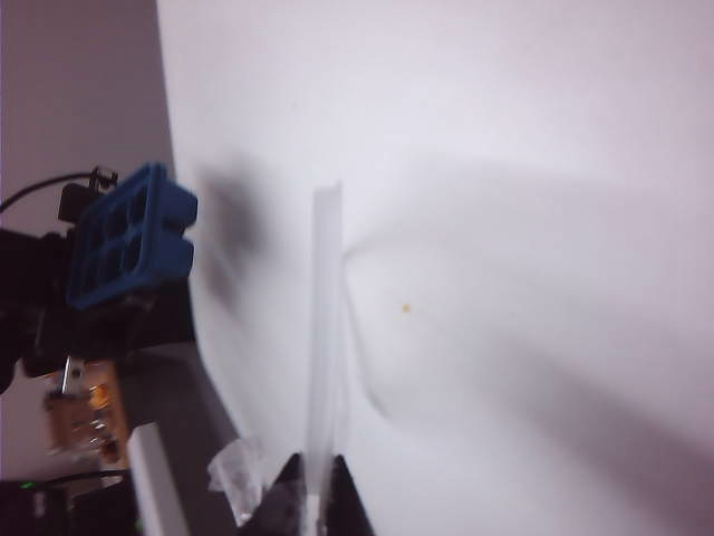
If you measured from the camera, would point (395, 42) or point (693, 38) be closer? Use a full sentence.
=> Between point (395, 42) and point (693, 38), the one more in the foreground is point (693, 38).
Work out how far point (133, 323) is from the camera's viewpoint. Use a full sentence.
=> In camera coordinates, point (133, 323) has a depth of 350 millimeters.
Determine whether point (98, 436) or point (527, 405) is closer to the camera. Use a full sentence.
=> In the depth comparison of point (98, 436) and point (527, 405), the closer one is point (527, 405).
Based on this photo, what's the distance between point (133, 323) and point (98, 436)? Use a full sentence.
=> A string stretched from point (133, 323) to point (98, 436) would measure 2038 millimeters.
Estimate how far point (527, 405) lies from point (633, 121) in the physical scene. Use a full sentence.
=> The 3D distance between point (633, 121) and point (527, 405) comes to 78 millimeters.
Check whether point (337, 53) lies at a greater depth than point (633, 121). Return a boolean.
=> True
